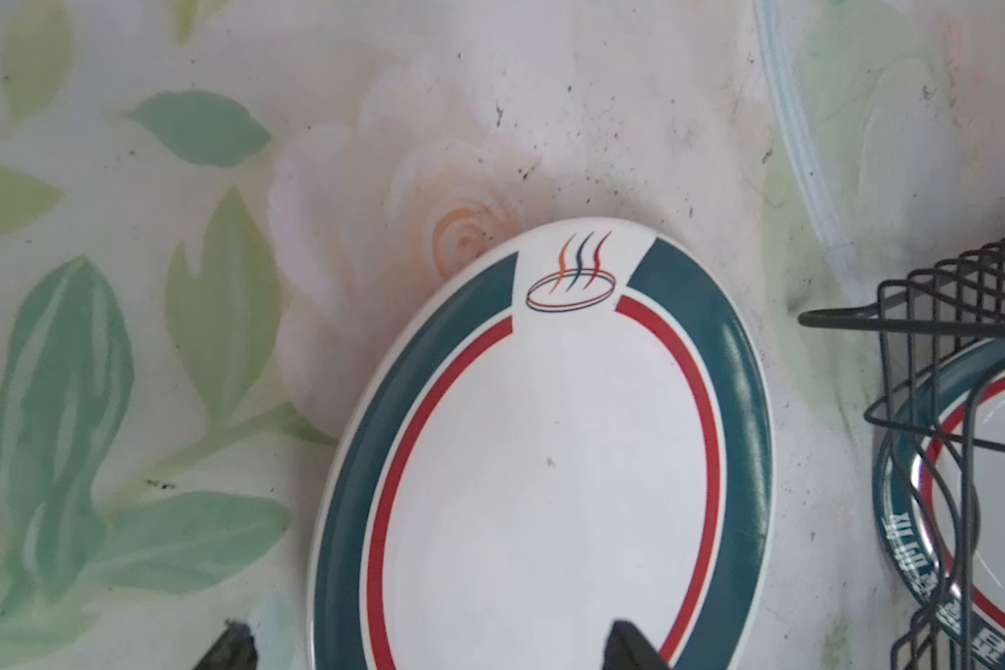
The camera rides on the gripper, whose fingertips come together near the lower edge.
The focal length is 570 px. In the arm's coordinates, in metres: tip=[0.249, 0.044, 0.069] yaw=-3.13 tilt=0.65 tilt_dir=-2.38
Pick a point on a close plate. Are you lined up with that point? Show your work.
Close plate: at (547, 496)
Going straight down, the gripper lands at: (336, 566)
Gap right in the picture ≈ 0.077 m
Gap up in the picture ≈ -0.001 m
Picture right, in the arm's axes = (cos(yaw), sin(yaw)) = (cos(-3.13), sin(-3.13)) = (-1.000, -0.012)
Picture up, in the arm's axes = (-sin(yaw), cos(yaw)) = (0.012, -1.000)
Move = gap right × picture right + gap up × picture up = 0.077 × (-1.000, -0.012) + (-0.001) × (0.012, -1.000) = (-0.077, 0.000) m
Goal = tip + move = (0.249, 0.044) + (-0.077, 0.000) = (0.172, 0.044) m
Distance to move = √((-0.077)² + 0.000²) = 0.077 m
Lined up (within 0.02 m)? 0.077 ≥ 0.02, so no
